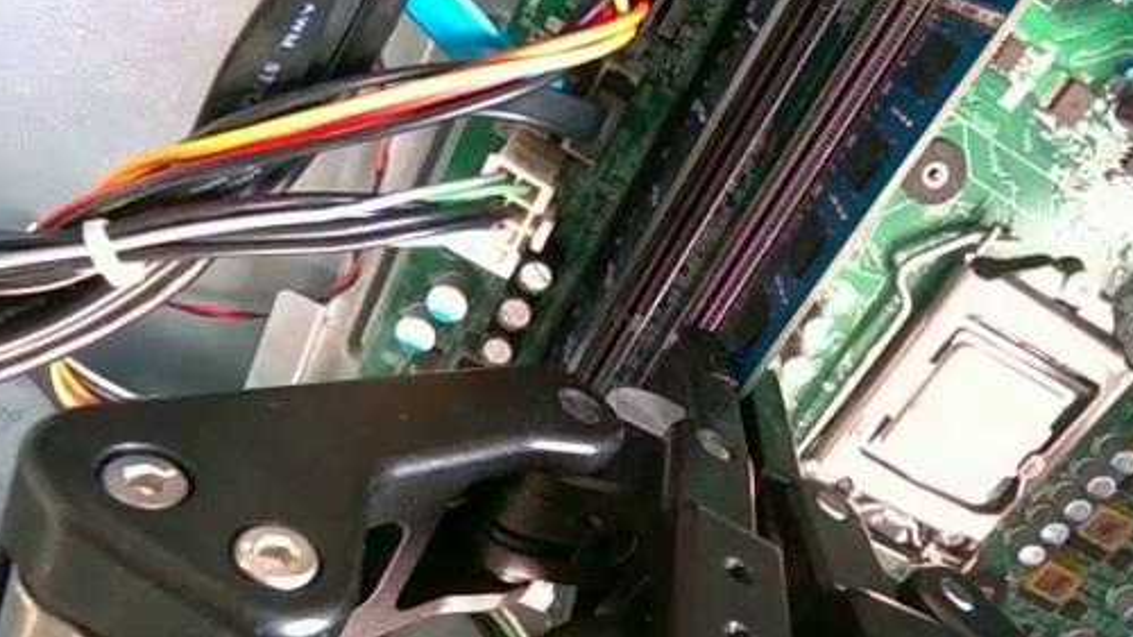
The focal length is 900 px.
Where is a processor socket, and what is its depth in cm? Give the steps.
Position in the image: (1002, 377)
Opposite edges: (882, 503), (1067, 304)
Size in pixels = √((1067 − 882)² + (503 − 304)²) = 272 px
Physical size ≈ 5.6 cm
Depth = focal length × physical size ÷ size in pixels = 900 × 5.6 ÷ 272 = 18.5 cm
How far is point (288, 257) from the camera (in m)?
0.192
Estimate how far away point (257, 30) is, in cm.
10.7
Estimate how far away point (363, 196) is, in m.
0.128
